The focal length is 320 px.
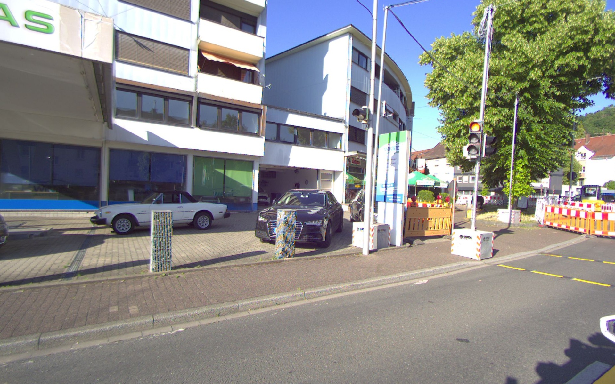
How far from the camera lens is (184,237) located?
28.6ft

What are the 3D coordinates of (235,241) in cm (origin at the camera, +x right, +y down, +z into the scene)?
(-192, 118, 814)

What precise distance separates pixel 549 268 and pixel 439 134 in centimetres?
1198

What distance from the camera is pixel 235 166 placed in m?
17.7

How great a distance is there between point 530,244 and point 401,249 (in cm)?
513

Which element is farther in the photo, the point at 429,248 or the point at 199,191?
the point at 199,191

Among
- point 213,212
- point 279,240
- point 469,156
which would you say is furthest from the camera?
point 213,212

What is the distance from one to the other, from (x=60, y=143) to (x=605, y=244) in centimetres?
2080

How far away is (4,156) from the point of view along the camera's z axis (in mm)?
12637

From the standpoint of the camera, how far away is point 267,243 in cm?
803

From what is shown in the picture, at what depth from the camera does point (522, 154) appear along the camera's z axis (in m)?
16.3

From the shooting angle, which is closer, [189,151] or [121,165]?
[121,165]

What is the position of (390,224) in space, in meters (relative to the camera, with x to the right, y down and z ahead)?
(2.25, 0.82, 8.81)

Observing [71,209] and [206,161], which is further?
[206,161]

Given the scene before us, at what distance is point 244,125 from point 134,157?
6563 mm

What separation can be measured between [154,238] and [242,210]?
39.8 feet

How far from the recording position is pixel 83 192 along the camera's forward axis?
1411 cm

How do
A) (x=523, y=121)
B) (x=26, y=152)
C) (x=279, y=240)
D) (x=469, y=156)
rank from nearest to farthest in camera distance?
(x=279, y=240) < (x=469, y=156) < (x=26, y=152) < (x=523, y=121)

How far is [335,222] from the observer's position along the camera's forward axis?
1035 cm

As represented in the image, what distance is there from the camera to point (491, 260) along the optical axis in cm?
755

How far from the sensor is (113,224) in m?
9.17

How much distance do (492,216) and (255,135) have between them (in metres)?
13.1

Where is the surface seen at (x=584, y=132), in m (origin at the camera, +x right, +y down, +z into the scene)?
(66.40, -14.28, 76.31)
